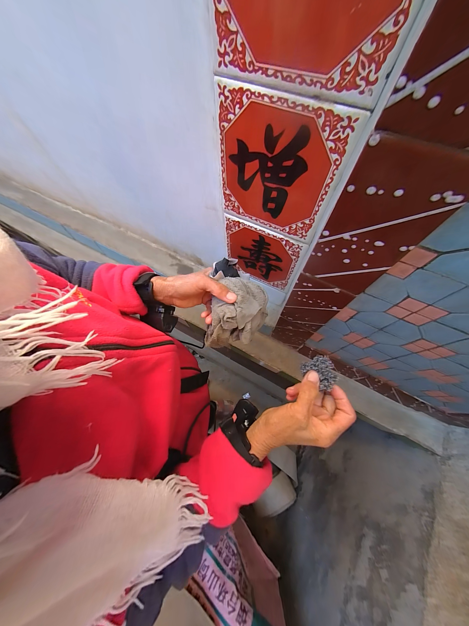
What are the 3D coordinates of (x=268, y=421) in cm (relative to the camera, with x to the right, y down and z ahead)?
(4.3, 13.9, 25.3)

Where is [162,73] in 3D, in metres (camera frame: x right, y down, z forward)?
(-0.082, -0.273, 0.225)

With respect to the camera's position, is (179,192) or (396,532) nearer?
(179,192)

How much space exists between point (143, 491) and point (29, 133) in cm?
67.9

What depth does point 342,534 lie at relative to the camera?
22.57 inches

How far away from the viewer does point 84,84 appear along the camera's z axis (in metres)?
0.27

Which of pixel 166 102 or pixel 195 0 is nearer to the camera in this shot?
pixel 195 0

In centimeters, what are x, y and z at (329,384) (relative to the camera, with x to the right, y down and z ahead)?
(12.3, 9.2, 25.4)

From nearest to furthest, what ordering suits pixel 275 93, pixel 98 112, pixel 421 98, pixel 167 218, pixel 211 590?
pixel 421 98, pixel 275 93, pixel 98 112, pixel 167 218, pixel 211 590

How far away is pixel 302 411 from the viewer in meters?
0.23

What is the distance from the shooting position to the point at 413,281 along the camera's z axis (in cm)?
19.3

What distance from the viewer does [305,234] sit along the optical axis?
282 millimetres

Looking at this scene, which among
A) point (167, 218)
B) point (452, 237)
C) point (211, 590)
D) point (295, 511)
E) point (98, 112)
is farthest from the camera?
point (295, 511)

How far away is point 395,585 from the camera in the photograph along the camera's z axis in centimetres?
39.1

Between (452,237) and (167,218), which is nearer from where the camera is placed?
(452,237)

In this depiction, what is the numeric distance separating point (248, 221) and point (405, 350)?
0.30 m

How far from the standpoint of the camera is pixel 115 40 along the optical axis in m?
0.22

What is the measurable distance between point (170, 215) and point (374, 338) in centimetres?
44.0

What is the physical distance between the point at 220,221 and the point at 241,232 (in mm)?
46

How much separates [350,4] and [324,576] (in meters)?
1.25

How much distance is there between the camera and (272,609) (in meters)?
0.55

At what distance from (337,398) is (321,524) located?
0.77 metres

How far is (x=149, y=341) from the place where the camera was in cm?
27.4
